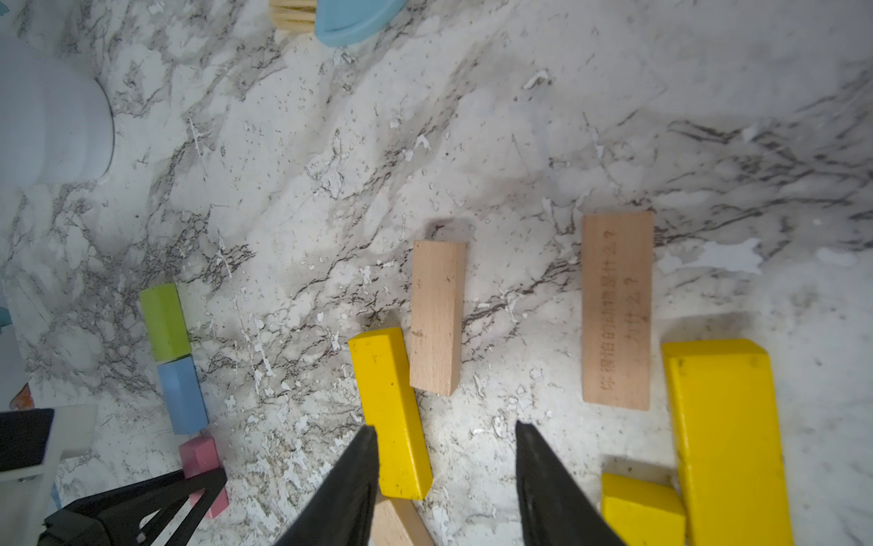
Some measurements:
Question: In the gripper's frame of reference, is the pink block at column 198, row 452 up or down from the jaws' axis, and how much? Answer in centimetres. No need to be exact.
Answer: down: 15 centimetres

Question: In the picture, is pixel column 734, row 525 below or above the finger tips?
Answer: below

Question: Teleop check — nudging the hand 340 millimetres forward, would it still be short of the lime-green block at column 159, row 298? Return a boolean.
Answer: false

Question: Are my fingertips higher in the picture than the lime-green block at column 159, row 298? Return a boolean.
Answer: false

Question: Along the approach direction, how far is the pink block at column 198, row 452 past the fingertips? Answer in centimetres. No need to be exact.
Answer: roughly 10 centimetres

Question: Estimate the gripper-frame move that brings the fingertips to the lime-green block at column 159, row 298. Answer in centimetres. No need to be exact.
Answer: left: 24 centimetres, down: 5 centimetres, forward: 16 centimetres

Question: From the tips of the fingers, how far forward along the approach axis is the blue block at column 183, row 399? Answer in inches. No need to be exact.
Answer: roughly 5 inches

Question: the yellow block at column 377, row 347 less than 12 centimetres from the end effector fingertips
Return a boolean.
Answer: true

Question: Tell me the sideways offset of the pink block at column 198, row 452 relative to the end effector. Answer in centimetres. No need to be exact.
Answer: left: 20 centimetres

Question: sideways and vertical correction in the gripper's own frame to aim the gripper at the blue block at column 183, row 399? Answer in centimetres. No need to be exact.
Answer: left: 22 centimetres, down: 12 centimetres

